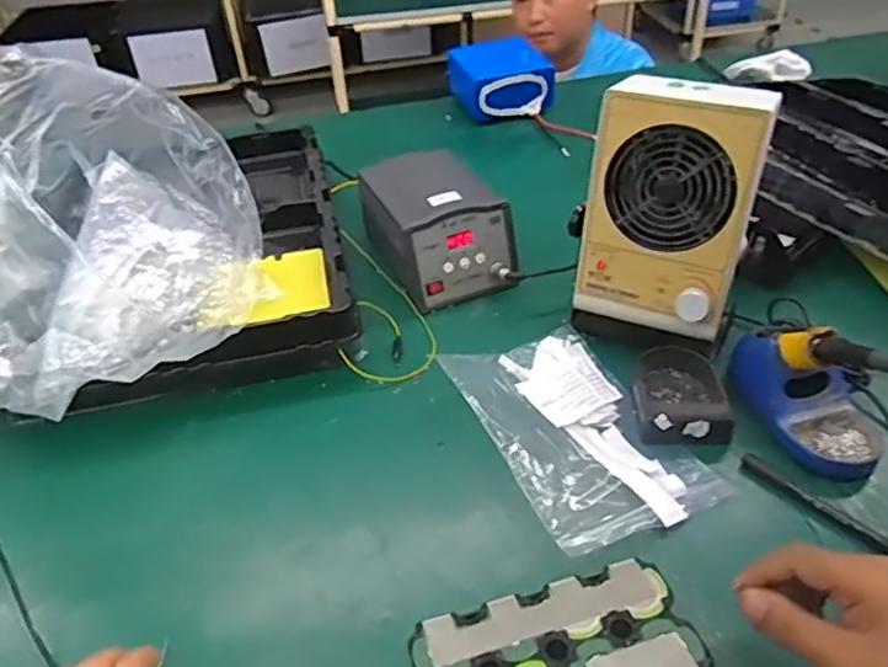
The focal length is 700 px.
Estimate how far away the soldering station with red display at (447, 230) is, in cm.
83.7
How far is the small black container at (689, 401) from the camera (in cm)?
66.1
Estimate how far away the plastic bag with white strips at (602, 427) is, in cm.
62.9
